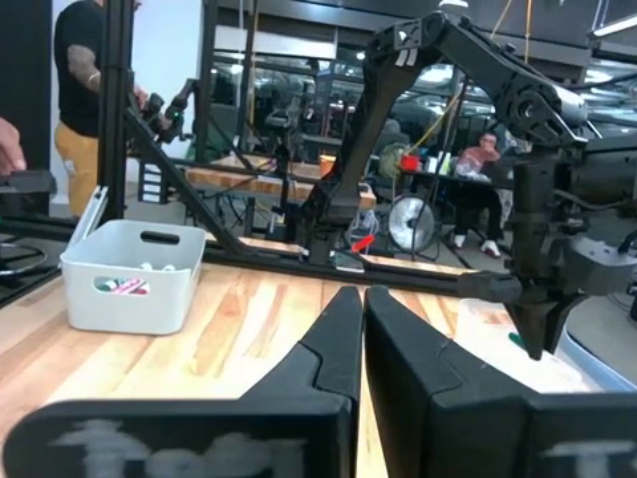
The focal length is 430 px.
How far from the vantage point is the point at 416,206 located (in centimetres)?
359.4

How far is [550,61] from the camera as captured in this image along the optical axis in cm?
395.1

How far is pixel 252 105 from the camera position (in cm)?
337.4

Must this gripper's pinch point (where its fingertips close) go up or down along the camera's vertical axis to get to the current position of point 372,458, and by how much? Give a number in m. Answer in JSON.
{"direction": "down", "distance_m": 0.164}

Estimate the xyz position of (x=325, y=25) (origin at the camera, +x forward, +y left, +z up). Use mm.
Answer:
(3775, -66, 1864)

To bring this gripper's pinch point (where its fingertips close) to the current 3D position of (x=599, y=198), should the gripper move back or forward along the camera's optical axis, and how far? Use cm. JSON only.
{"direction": "forward", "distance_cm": 26.7}

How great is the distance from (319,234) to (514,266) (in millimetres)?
375

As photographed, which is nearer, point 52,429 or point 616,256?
point 52,429

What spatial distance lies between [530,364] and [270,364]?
33.7cm

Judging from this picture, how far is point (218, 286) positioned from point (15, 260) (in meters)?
2.308

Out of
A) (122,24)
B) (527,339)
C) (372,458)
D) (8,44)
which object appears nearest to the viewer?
(372,458)

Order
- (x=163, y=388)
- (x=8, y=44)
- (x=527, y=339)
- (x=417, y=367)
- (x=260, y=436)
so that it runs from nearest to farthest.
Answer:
(x=260, y=436) → (x=417, y=367) → (x=163, y=388) → (x=527, y=339) → (x=8, y=44)

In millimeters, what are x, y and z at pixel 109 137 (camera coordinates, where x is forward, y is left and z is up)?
(692, 331, 161)

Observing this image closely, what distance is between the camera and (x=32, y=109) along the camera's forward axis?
2.789m

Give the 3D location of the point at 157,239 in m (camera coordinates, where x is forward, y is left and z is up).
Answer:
(0.650, 0.239, -0.001)

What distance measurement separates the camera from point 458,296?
2.494 feet

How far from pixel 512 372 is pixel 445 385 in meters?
0.535

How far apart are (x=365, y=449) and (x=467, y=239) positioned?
4.322 meters

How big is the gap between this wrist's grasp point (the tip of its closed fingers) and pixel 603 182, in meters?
0.360

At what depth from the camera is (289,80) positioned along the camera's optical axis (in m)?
3.365

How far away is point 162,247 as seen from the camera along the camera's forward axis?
2.128 ft

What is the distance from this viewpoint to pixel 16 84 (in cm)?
267.7

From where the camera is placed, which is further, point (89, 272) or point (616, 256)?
point (89, 272)

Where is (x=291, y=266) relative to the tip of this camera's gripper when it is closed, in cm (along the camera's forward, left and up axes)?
(64.6, 5.9, -2.9)

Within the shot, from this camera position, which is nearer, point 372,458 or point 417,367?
point 417,367

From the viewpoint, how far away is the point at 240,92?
3365mm

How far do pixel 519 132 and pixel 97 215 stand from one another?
61.6cm
